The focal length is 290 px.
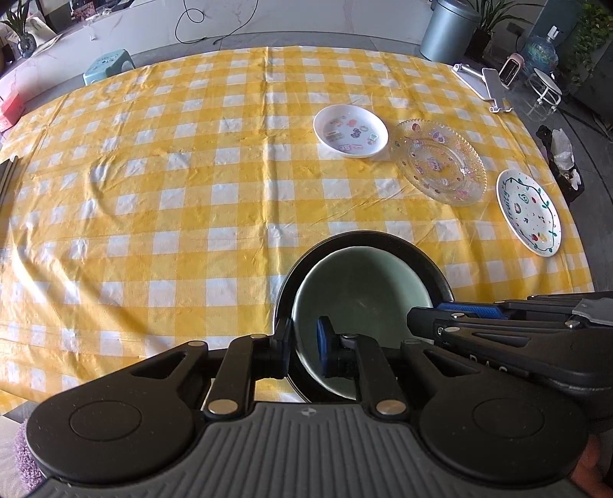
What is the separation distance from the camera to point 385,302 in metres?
0.191

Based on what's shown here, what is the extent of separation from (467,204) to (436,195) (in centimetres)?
4.8

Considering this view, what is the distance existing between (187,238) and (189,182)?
73 mm

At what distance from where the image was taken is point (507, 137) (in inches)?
15.66

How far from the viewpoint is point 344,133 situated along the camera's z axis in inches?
13.60

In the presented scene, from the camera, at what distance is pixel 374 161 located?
0.338 m

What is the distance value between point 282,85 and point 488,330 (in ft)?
1.389

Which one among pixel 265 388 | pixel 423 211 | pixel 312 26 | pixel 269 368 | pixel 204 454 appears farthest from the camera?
pixel 312 26

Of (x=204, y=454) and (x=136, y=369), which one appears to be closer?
(x=204, y=454)

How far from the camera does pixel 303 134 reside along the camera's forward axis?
34.5cm

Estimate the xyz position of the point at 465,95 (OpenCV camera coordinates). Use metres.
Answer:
(0.309, -0.313, 0.432)

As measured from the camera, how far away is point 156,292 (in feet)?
0.843

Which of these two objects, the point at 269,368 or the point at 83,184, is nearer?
the point at 269,368

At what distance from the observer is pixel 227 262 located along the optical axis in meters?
0.275

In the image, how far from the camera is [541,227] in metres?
0.326

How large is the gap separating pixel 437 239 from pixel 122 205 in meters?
0.374

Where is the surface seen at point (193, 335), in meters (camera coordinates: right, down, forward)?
(-0.106, 0.074, 0.246)

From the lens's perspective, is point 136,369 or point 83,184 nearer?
point 136,369

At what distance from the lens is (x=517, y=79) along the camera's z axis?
1.313m

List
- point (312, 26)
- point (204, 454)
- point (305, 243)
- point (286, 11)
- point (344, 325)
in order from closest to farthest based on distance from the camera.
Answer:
point (204, 454)
point (344, 325)
point (305, 243)
point (286, 11)
point (312, 26)

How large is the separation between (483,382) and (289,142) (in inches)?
13.16

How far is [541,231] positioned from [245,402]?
0.457m

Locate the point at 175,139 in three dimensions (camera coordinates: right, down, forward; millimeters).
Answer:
(-175, -155, 329)
